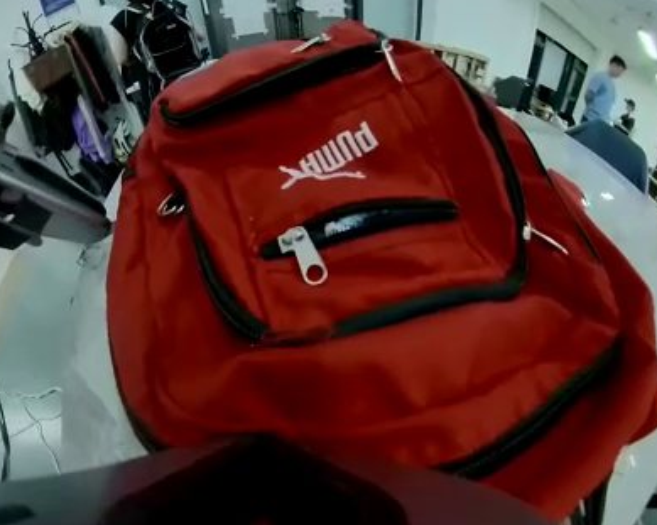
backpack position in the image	(385, 269)
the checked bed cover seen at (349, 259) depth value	not in the image
